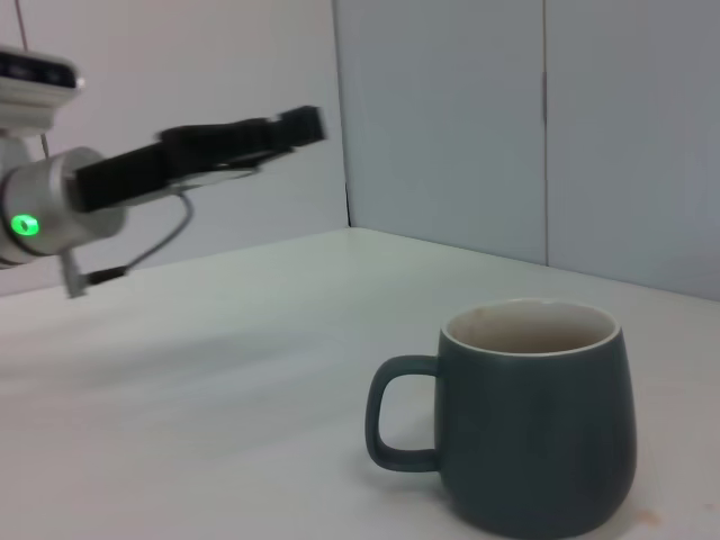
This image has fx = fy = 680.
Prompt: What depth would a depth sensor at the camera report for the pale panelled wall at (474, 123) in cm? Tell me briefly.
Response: About 79.9 cm.

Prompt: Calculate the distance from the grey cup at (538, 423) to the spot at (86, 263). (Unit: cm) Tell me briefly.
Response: Around 73.5 cm.

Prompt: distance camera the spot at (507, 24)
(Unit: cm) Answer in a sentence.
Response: It's 72.2 cm away.

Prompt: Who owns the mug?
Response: I can't tell from the photo.

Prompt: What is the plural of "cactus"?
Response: The plural of "cactus" is "cacti" or "cactuses".

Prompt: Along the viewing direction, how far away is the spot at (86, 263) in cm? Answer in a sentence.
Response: The spot at (86, 263) sits about 87.9 cm away.

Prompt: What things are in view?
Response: A dark grey-green mug, part of a robot arm with a black gripper, a white table and pale wall panels.

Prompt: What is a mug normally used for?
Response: It is normally used for drinking hot drinks such as coffee or tea.

